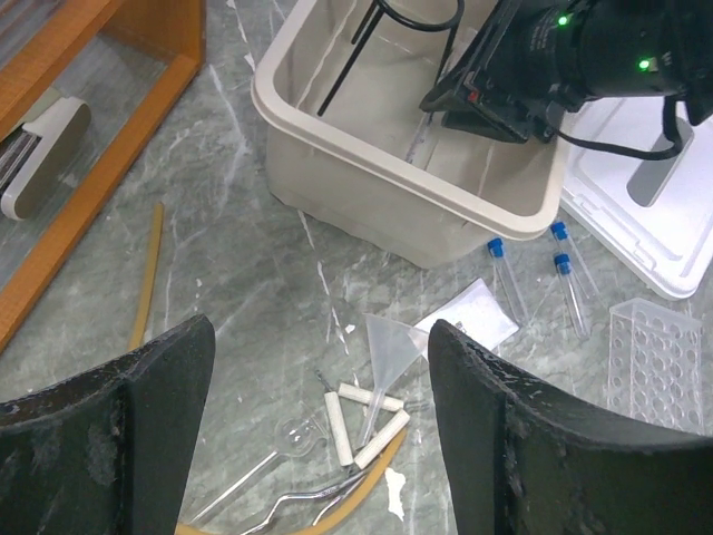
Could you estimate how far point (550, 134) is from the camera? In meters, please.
It's roughly 0.345 meters from the lens.
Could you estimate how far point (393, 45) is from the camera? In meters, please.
It's roughly 0.529 meters from the lens.
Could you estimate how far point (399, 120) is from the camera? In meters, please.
It's roughly 0.496 meters from the lens.
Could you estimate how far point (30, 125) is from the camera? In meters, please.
It's roughly 0.344 meters from the lens.
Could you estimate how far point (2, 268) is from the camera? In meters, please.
It's roughly 0.341 meters from the lens.
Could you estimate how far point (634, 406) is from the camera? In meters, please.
It's roughly 0.442 meters from the lens.
